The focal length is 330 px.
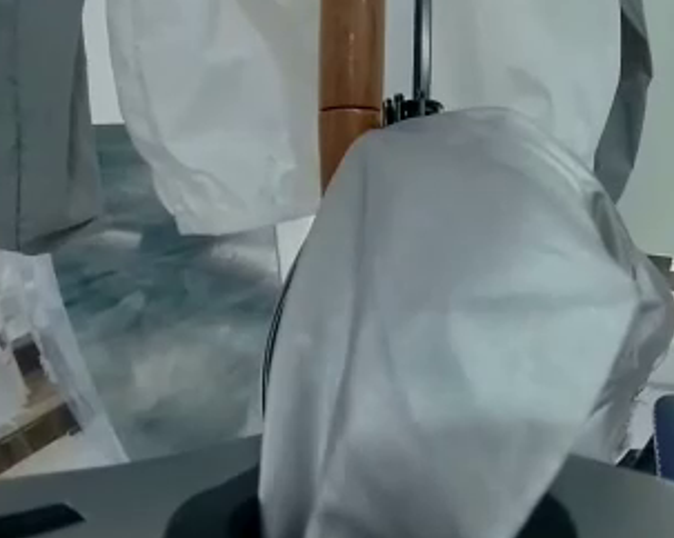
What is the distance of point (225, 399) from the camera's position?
0.735 metres

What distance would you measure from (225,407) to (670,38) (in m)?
1.269

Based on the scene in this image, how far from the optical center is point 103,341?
50.8cm

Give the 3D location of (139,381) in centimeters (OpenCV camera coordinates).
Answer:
(-36.0, 20.4, 56.6)

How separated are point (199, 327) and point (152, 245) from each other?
7.66 inches

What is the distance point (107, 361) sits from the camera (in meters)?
0.515

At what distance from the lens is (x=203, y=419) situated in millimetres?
686

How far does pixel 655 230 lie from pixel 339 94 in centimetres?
82.8

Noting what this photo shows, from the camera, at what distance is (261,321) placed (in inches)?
31.90

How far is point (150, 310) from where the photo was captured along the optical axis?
577mm

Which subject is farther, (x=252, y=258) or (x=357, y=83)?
(x=252, y=258)

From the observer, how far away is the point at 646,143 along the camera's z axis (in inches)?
19.95

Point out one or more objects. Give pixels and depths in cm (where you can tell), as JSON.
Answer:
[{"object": "folded white fabric umbrella", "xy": [448, 343]}, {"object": "brown wooden coat rack", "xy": [352, 12], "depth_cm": 12.3}]

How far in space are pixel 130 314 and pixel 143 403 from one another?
172mm

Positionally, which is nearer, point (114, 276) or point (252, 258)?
point (114, 276)

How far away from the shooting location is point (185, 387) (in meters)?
0.648

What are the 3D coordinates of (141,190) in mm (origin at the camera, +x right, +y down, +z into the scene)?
(-334, -129, 531)
